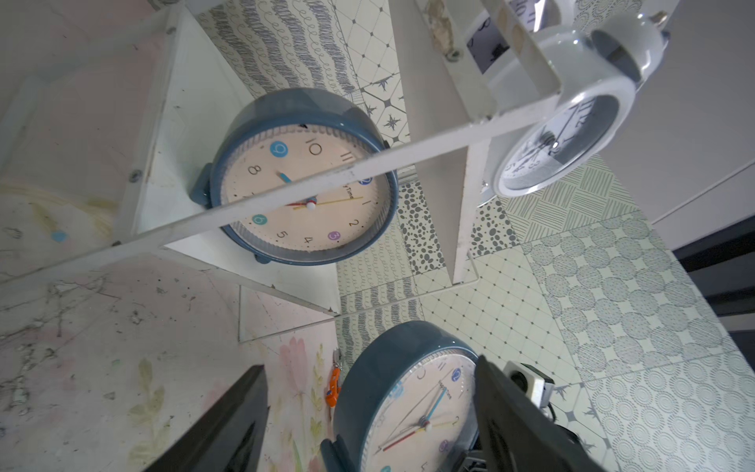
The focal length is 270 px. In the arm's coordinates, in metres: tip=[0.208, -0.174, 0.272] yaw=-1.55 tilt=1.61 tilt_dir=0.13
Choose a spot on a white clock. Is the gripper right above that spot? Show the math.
White clock: at (606, 63)
Spot straight below the gripper: left of the picture
Gap right in the picture ~ -0.062 m (measured parallel to the ground, though from here the point appears right of the landing spot)
Gap up in the picture ~ 0.075 m
Picture right, in the arm's axes = (cos(yaw), sin(yaw)) = (cos(-1.55), sin(-1.55)) = (0.021, -1.000)
Picture up, in the arm's axes = (-sin(yaw), cos(yaw)) = (1.000, 0.021)
Move = gap right * picture right + gap up * picture up = -0.062 * (0.021, -1.000) + 0.075 * (1.000, 0.021) = (0.074, 0.064) m
Target = tip + move = (0.208, -0.174) + (0.074, 0.064) = (0.282, -0.110) m
Length of the move = sqrt(0.074**2 + 0.064**2) = 0.098 m
Lined up (within 0.02 m)? 0.098 >= 0.02, so no
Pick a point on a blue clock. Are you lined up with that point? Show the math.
Blue clock: at (405, 420)
Spot straight below the gripper: left of the picture
Gap right in the picture ~ 0.101 m
Gap up in the picture ~ 0.057 m
Picture right, in the arm's axes = (cos(yaw), sin(yaw)) = (cos(-1.55), sin(-1.55)) = (0.021, -1.000)
Picture up, in the arm's axes = (-sin(yaw), cos(yaw)) = (1.000, 0.021)
Move = gap right * picture right + gap up * picture up = 0.101 * (0.021, -1.000) + 0.057 * (1.000, 0.021) = (0.059, -0.100) m
Target = tip + move = (0.208, -0.174) + (0.059, -0.100) = (0.267, -0.274) m
Length of the move = sqrt(0.059**2 + (-0.100)**2) = 0.116 m
Lined up (within 0.02 m)? 0.116 >= 0.02, so no
